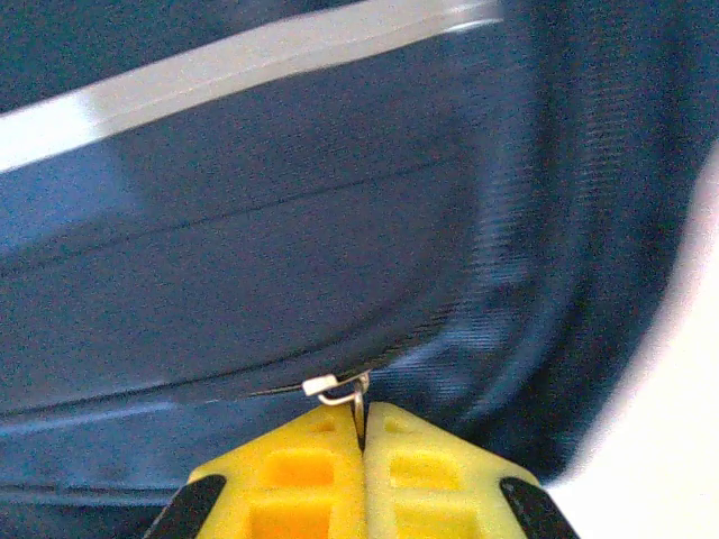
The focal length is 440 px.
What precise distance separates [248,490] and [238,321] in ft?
0.15

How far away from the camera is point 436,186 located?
9.3cm

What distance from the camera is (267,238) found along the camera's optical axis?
10.0 cm

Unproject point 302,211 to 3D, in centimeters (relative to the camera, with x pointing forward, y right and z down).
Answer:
(9.8, -1.2, -1.3)

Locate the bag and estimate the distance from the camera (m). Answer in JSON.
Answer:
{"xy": [282, 248], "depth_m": 0.099}

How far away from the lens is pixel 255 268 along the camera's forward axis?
3.96 inches

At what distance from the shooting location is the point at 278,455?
2.79 inches

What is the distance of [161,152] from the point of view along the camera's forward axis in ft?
0.33

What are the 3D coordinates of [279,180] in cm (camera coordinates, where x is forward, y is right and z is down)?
(9.8, -1.7, -2.0)

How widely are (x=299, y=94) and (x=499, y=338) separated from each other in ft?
0.23

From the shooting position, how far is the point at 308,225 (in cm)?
9.8

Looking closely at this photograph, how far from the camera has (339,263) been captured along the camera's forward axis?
0.320 ft

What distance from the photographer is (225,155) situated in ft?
0.32

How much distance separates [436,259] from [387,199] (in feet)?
0.06
